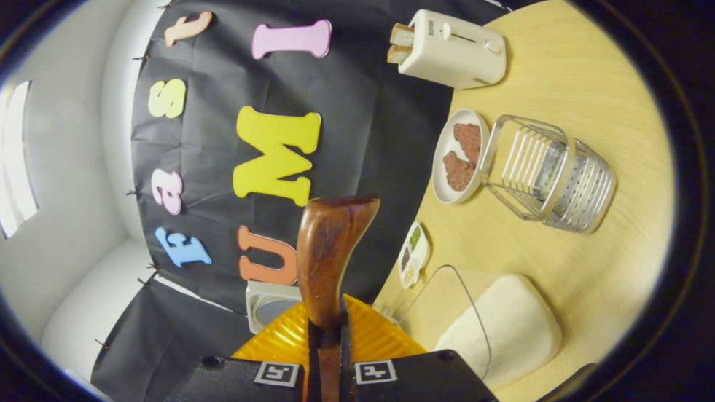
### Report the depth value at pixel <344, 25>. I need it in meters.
0.560 m

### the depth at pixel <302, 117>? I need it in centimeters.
70.4 cm

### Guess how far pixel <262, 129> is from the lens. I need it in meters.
0.725 m

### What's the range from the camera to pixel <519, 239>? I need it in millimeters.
261 mm

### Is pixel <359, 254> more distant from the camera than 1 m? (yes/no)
No

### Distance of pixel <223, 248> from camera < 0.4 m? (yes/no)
No

